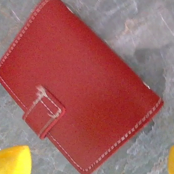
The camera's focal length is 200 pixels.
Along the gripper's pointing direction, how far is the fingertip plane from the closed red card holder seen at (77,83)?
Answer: 4.6 centimeters
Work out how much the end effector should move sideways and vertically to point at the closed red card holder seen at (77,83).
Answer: Left by 1.5 centimeters / up by 1.5 centimeters
